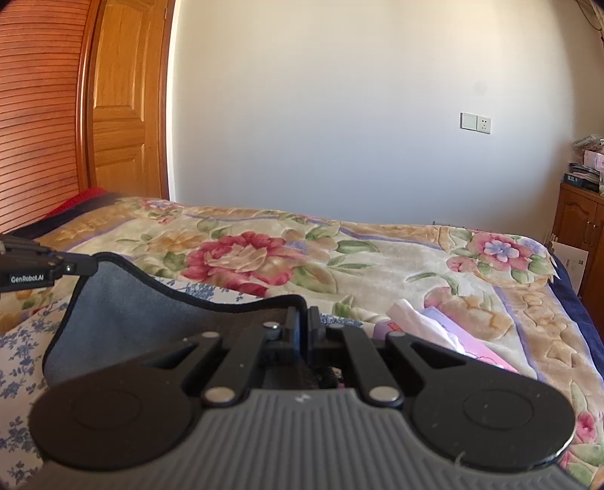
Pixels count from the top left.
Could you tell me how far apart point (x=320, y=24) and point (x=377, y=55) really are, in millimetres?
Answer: Best guess: 376 millimetres.
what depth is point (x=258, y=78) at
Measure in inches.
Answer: It's roughly 55.7 inches from the lens.
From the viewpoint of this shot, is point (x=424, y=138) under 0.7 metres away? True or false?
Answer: false
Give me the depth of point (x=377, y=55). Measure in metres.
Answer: Its depth is about 1.173 metres.
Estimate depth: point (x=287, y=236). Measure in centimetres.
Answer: Looks like 70.1 centimetres.
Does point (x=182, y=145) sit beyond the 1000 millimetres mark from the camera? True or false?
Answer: true
